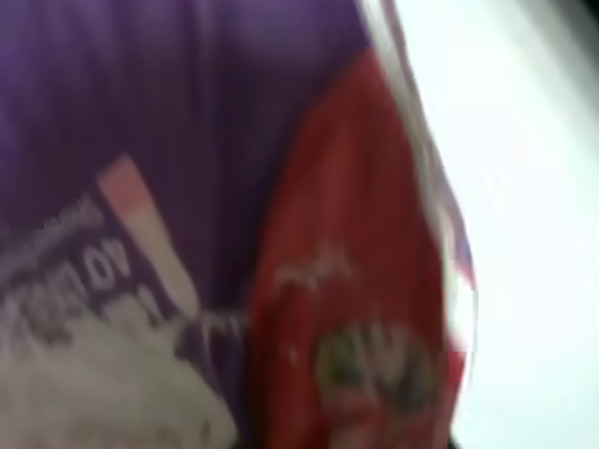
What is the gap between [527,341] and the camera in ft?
1.78

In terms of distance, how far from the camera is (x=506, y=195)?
0.49m

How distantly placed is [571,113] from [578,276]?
0.13m

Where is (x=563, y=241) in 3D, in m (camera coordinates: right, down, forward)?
(0.209, 0.014, 0.482)

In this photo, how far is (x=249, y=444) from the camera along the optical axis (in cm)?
7.8

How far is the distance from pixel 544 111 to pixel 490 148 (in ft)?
0.17

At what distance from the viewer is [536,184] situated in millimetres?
471

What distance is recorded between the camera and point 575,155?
0.45 metres

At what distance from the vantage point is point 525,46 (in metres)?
0.44

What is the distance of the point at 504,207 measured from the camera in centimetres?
49.4

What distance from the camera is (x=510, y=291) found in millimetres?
527

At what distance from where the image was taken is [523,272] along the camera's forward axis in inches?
20.18

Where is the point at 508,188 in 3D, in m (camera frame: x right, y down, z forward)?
(0.166, -0.029, 0.485)

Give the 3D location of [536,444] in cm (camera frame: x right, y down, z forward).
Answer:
(22.9, 21.2, 59.0)

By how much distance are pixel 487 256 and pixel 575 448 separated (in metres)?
0.21
